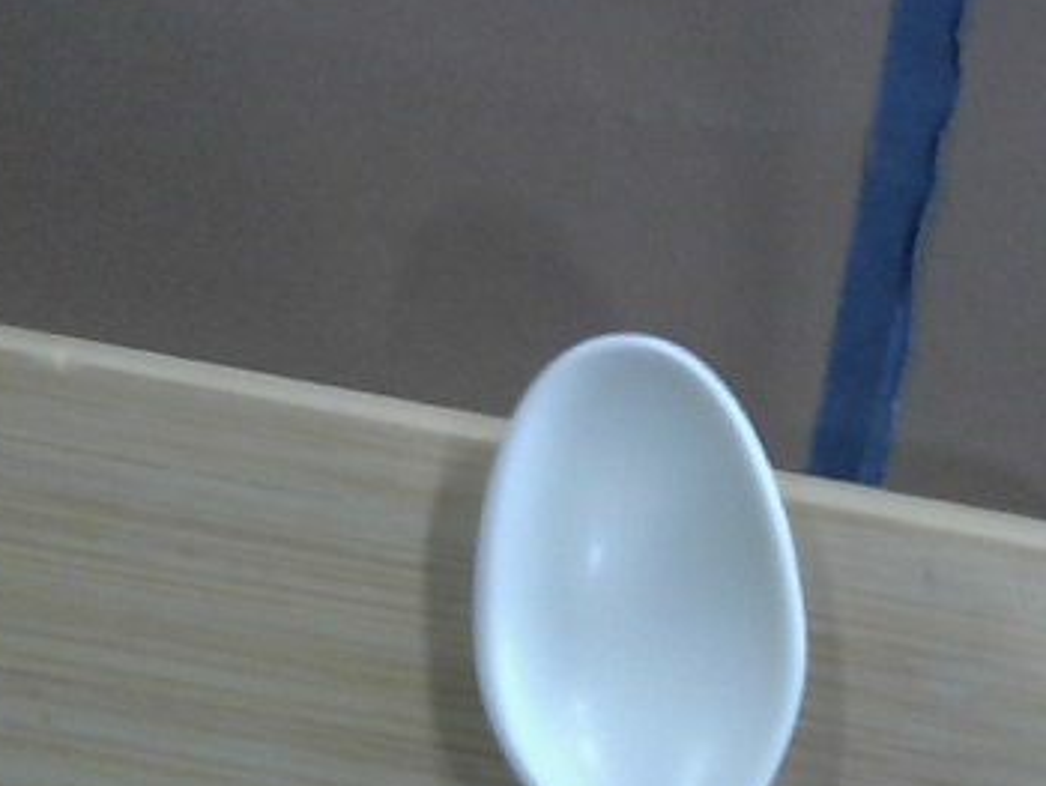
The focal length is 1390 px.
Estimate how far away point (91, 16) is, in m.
0.165
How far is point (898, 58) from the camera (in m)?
0.168
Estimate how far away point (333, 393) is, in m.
0.149
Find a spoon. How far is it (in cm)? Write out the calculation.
Pixel: (641, 602)
Opposite edges: (485, 699), (799, 699)
Size in the image = 799 - 485 = 314 px
Actual size ≈ 3.2 cm
Distance from the camera = focal length * actual size / size in the image = 1390 * 3.2 / 314 = 14.2 cm
